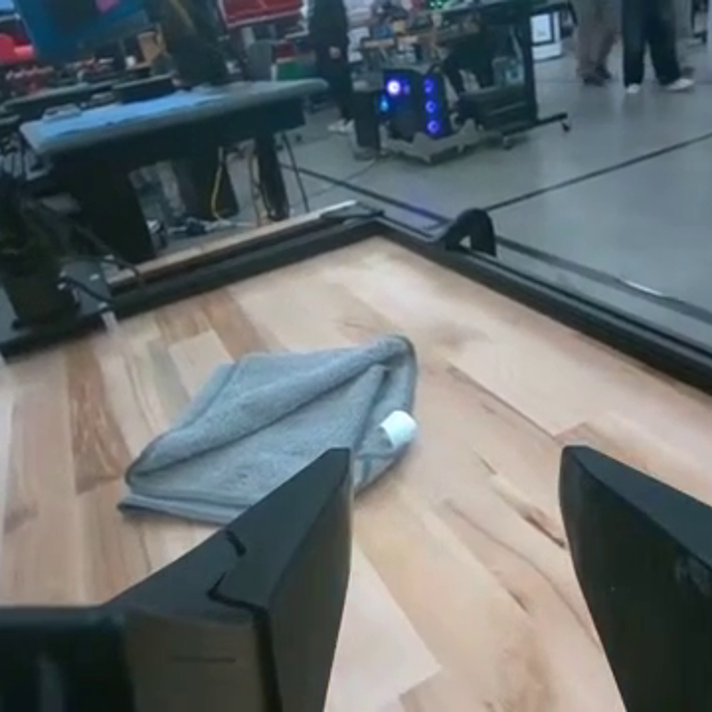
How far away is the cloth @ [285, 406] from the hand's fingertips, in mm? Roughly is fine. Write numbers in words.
Three hundred twenty-four millimetres.

